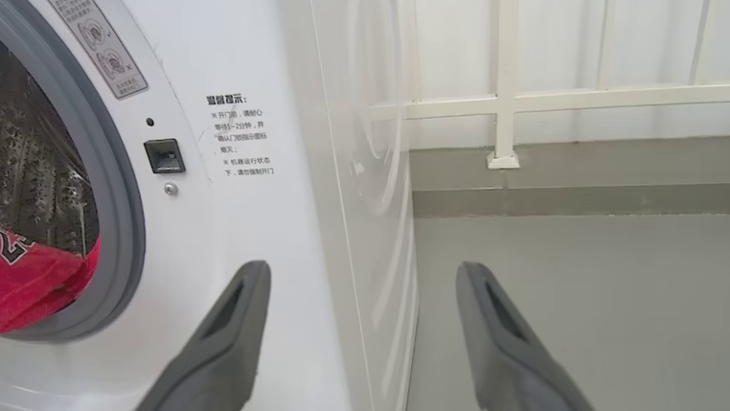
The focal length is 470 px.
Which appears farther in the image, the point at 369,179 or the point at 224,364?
the point at 369,179

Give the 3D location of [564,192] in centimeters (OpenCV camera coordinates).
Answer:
(41.1, -2.8, 98.1)

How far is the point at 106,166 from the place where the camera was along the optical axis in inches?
11.31

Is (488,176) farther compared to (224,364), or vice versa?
(488,176)

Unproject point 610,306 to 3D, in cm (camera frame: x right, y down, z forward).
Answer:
(38.2, 15.7, 74.2)

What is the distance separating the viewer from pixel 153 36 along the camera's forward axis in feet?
0.734

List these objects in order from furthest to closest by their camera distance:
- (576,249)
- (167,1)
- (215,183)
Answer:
(576,249) → (215,183) → (167,1)

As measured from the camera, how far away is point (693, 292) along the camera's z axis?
74.2 centimetres

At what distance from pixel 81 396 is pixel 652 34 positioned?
45.77 inches

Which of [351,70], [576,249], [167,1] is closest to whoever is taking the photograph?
[167,1]

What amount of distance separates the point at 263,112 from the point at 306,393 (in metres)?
0.206

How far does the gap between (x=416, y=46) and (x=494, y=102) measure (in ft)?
0.688

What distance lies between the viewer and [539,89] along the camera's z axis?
1073 mm

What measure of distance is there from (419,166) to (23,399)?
881mm

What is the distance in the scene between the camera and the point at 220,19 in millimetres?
215

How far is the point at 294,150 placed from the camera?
24.2 centimetres

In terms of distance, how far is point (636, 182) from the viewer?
0.957 metres

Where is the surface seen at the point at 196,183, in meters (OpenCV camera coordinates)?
(-0.103, -0.013, 0.282)

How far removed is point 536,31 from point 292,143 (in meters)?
0.942

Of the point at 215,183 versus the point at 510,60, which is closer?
the point at 215,183

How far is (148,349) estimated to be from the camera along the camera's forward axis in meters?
0.372

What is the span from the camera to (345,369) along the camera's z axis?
0.317 metres

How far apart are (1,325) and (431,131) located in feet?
3.129
